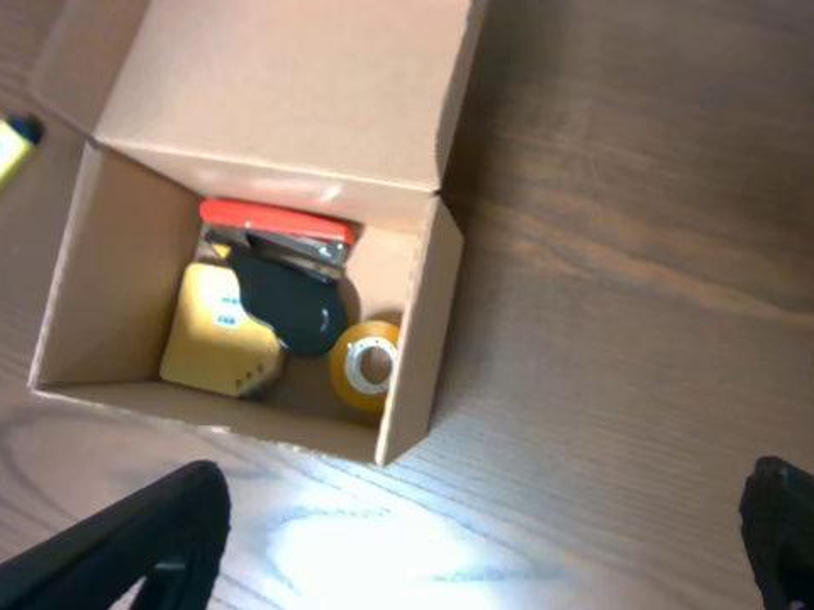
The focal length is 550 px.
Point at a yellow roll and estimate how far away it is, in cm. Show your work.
Location: (372, 336)
Endpoints: (351, 404), (373, 321)
Apparent size = √((373 - 351)² + (404 - 321)²) = 86 px
Real size ≈ 5.4 cm
Depth = focal length × real size / apparent size = 550 × 5.4 / 86 = 34.5 cm
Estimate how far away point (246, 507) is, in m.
0.36
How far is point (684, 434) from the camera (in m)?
0.34
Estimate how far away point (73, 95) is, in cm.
27.8
